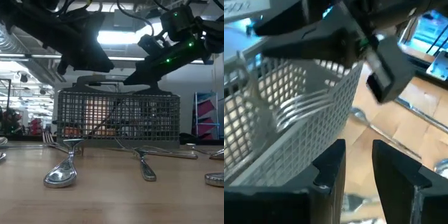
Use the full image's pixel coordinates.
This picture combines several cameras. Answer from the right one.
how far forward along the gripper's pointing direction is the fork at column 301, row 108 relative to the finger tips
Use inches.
About 3.5 inches
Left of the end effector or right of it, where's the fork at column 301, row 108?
Left
